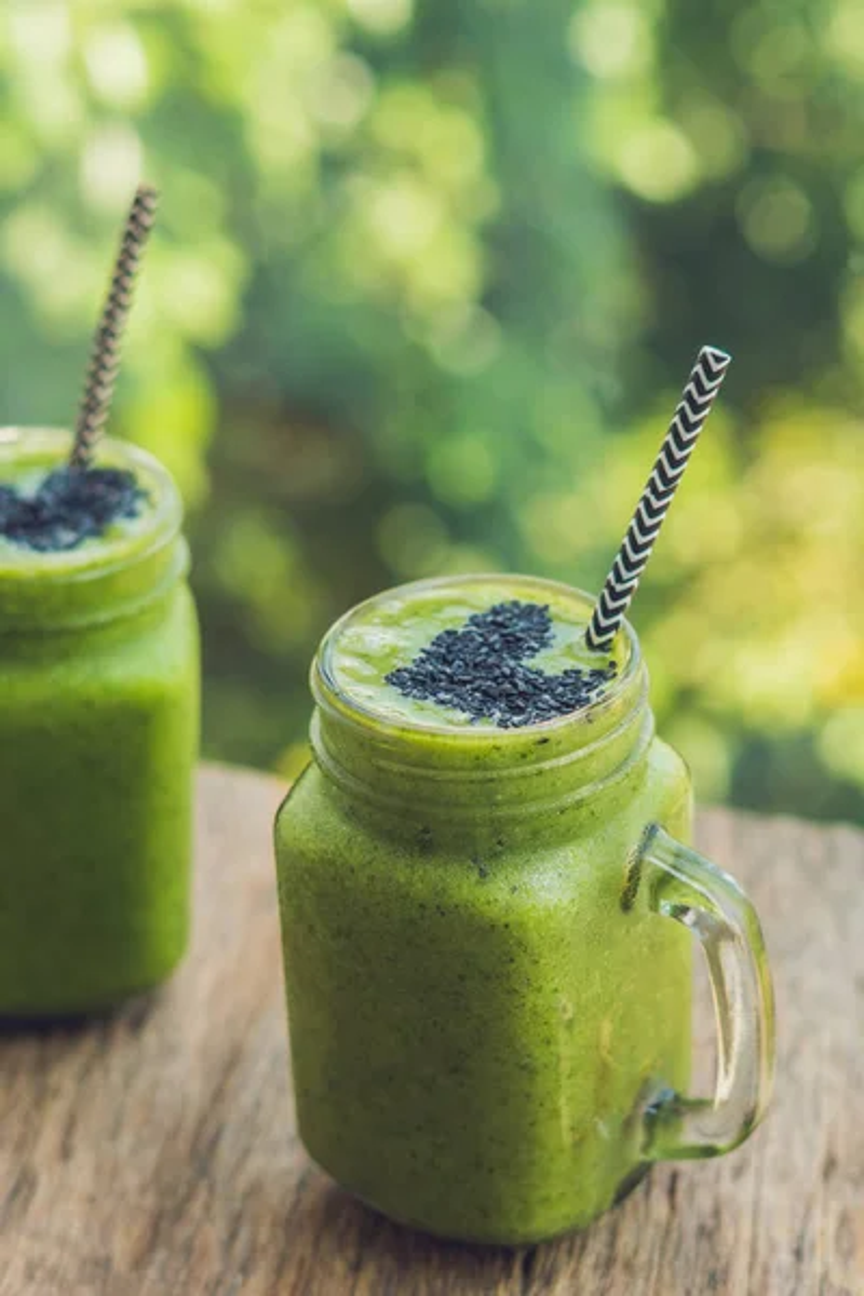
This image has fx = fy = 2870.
am i right that the jar rim seen at (467, 733) is further from camera than the point at (260, 1113)
Answer:
No
How far into the scene is the black sesame seed topping seen at (497, 670), counting from the camera?
Answer:
61.2 cm
Is the mason jar seen at (504, 947) nearer than 30 cm to the camera or not?
Answer:
No
Say the depth of the glass mason jar handle seen at (733, 1001).
Answer:
61.4 cm
